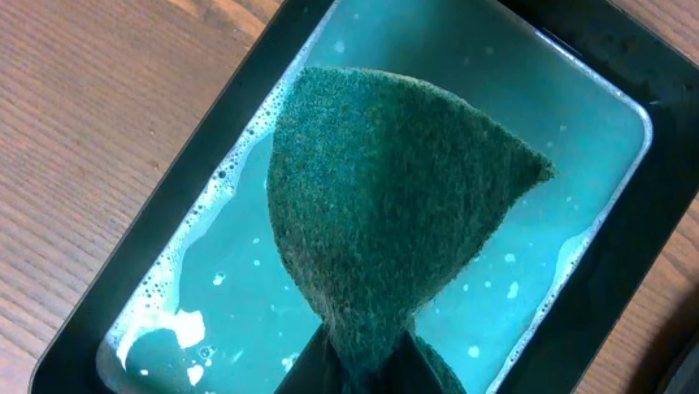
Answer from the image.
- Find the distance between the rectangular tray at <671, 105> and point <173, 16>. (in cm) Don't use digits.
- twenty-four centimetres
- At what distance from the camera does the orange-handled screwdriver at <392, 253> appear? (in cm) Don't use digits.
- not in this picture
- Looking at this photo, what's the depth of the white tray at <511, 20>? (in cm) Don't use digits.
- no white tray in view
